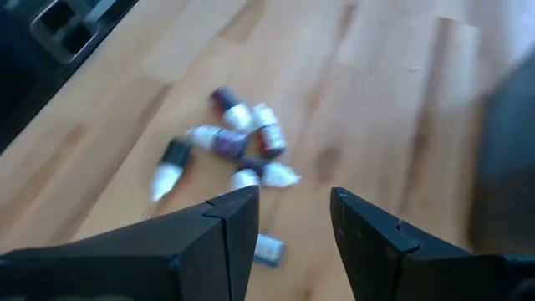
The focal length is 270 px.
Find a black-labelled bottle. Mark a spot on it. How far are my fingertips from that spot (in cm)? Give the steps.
Where the fingertips would meet: at (298, 198), depth ~ 10.9 cm
Black-labelled bottle: at (235, 111), depth ~ 22.8 cm
Forward = object depth - fingertip depth = 22.8 - 10.9 = 11.9 cm
Right of the fingertips ~ -4.1 cm
Down from the fingertips ~ -5.2 cm
Distance = sqrt(forward**2 + right**2 + down**2) = sqrt(11.9**2 + (-4.1)**2 + (-5.2)**2) = 13.6 cm
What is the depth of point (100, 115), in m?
0.239
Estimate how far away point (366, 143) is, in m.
0.239
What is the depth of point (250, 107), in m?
0.249
